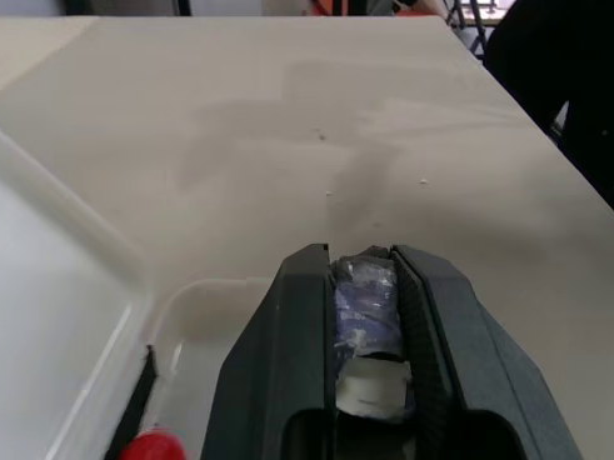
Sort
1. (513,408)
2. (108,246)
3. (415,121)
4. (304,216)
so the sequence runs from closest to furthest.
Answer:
(513,408) → (108,246) → (304,216) → (415,121)

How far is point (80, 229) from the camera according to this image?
0.561 ft

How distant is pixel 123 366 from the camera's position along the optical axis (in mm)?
156

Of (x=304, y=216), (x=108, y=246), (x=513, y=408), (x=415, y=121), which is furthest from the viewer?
(x=415, y=121)

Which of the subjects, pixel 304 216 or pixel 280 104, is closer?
pixel 304 216

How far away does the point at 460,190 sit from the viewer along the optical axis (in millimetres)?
281

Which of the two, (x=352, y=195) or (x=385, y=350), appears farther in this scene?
(x=352, y=195)

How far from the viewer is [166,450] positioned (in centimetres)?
13.6

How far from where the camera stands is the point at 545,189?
0.925 ft

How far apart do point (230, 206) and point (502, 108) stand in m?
0.25

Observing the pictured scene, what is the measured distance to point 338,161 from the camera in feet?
1.02

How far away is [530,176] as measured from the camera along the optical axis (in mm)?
295

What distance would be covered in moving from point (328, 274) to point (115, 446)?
3.85 inches

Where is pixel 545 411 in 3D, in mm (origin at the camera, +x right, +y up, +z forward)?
(30, -23, 60)

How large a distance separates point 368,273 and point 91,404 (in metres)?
0.10

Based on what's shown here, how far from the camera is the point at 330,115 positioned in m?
0.37

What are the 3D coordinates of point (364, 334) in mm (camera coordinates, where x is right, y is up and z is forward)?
(9, -16, 78)

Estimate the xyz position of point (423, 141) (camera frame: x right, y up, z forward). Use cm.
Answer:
(8.0, 6.1, 33.6)

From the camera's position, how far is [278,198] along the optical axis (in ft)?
0.90

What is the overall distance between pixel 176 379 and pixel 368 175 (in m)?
0.17

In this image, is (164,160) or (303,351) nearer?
(303,351)

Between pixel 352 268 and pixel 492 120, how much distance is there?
0.32 m

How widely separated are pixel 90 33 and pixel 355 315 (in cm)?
61.7
